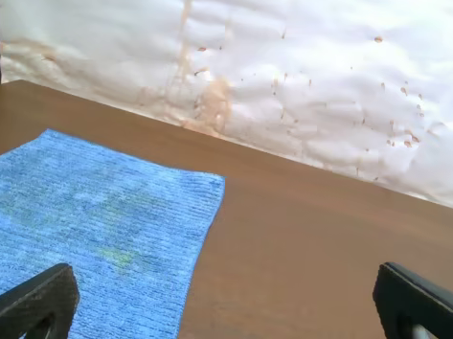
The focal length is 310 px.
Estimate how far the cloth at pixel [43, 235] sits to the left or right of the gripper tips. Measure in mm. 189 millimetres left.
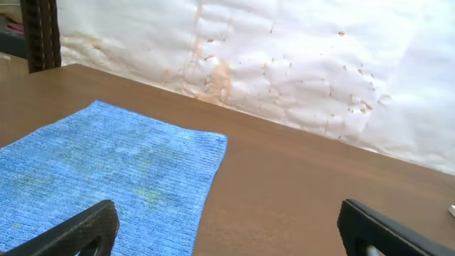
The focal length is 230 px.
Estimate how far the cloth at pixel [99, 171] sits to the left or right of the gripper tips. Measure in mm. 188 millimetres left.
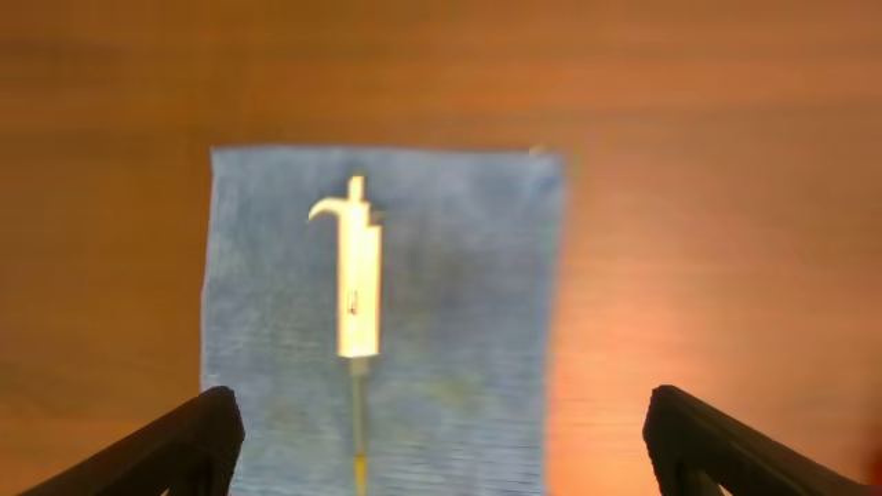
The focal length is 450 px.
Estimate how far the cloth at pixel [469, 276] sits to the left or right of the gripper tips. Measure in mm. 14 millimetres right.
